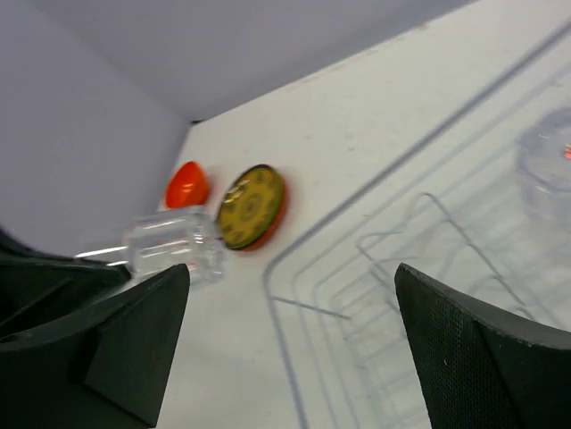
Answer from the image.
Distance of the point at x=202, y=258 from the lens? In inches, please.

10 inches

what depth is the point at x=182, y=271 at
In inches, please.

5 inches

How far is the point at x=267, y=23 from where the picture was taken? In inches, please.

25 inches

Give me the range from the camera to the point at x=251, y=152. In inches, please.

28 inches

